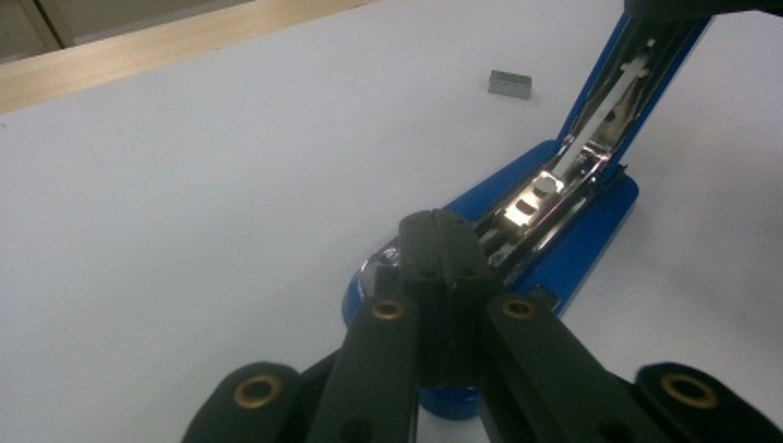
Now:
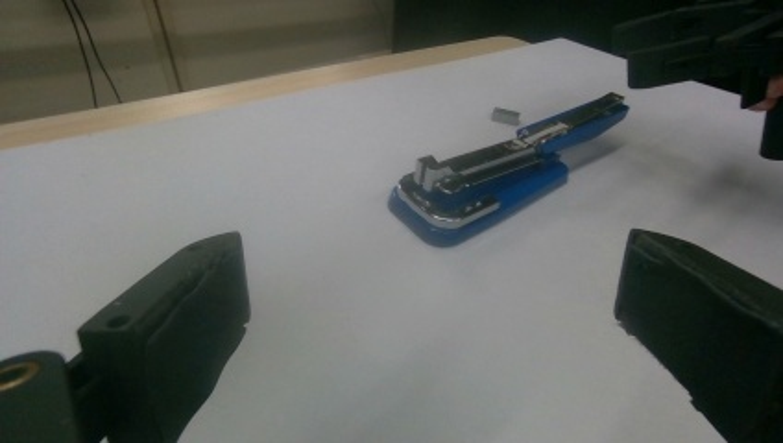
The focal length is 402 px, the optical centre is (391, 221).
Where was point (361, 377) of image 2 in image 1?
out of view
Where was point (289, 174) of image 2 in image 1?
[150, 259]
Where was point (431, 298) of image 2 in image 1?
out of view
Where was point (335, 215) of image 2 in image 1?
[245, 360]
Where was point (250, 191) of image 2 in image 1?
[65, 318]
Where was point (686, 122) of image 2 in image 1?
[749, 72]
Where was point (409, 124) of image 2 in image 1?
[364, 114]
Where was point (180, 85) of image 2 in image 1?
[55, 31]
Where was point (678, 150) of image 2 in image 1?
[760, 122]
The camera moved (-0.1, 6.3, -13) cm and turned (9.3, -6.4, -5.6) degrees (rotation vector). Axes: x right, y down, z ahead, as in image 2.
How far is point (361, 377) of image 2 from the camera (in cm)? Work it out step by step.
In image 1: out of view, so can't triangulate
Estimated depth ~ 17.1 cm
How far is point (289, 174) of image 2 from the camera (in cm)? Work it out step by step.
In image 1: (150, 259)
Lens distortion: small
With the camera's turn undone = (150, 259) rotated by (-9.3, 6.4, 5.6) degrees = (197, 301)
Parallax in y = 301 - 174 = 127 px
Pixels from centre = 301 - 221 = 80 px
Depth = (focal length * move down - pixels from centre * move ahead) / parallax = (402 * 6.3 - 80 * (-13)) / 127 = (2532.6 - (-1040)) / 127 = 3572.6 / 127 = 28.1 cm
